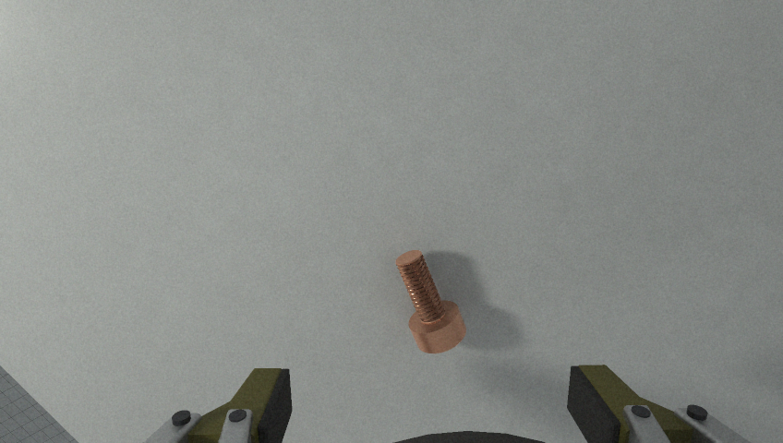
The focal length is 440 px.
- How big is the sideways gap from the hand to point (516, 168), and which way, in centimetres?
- 4.0 cm right
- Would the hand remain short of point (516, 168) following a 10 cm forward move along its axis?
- no
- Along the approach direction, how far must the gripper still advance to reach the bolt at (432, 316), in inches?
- ~1.6 in
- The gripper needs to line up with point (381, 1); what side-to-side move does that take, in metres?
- 0.016 m left
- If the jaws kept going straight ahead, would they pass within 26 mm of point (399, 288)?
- yes
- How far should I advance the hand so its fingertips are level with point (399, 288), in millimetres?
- ~55 mm
